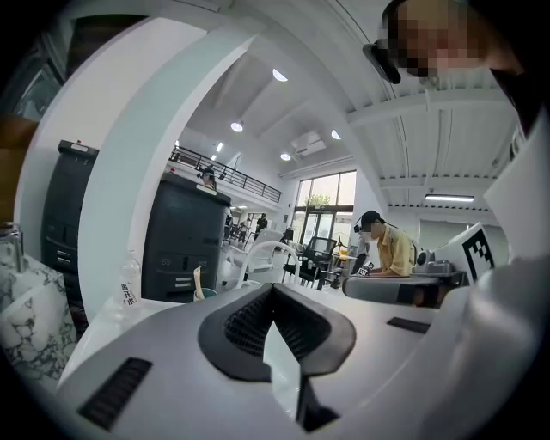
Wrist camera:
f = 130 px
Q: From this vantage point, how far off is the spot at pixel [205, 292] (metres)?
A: around 0.38 m
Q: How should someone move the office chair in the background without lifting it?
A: Roll it gently by its backrest
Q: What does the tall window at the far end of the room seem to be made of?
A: Glass panes in a dark frame
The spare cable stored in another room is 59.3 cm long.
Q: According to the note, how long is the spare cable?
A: The spare cable is 59.3 cm long.
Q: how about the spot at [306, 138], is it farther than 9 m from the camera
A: no
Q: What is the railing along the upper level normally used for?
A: It keeps people from falling off the upper level.
